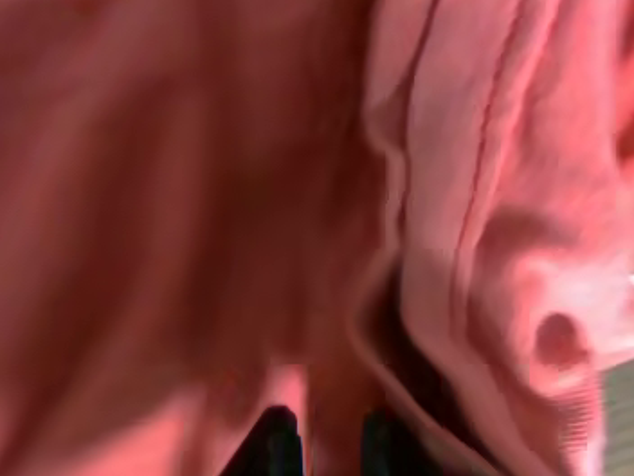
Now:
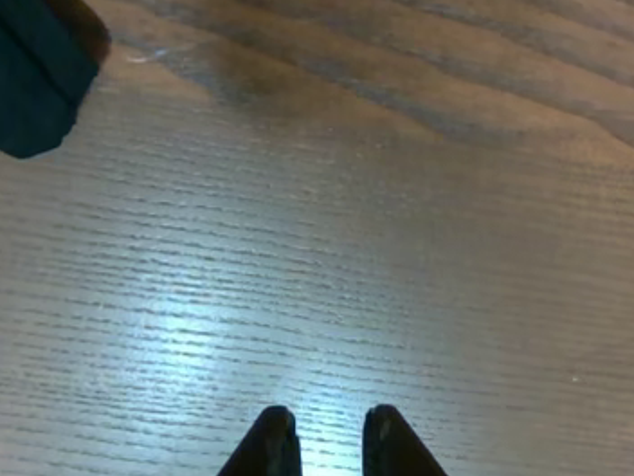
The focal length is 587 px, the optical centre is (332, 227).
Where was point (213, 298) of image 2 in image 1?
out of view
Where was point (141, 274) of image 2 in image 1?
out of view
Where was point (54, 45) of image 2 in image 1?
out of view
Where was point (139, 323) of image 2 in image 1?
out of view
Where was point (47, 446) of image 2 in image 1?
out of view
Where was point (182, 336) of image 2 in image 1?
out of view
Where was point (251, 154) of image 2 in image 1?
out of view
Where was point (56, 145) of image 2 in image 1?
out of view
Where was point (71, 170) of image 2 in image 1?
out of view
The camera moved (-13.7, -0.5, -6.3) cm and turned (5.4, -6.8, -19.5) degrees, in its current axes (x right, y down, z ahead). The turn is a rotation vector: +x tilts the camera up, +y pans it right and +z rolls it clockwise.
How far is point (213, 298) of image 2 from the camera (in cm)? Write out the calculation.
Same point in image 1: out of view, so can't triangulate
Depth by eye ≈ 20.3 cm
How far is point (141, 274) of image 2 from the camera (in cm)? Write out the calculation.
Same point in image 1: out of view, so can't triangulate
Depth by eye ≈ 19.8 cm
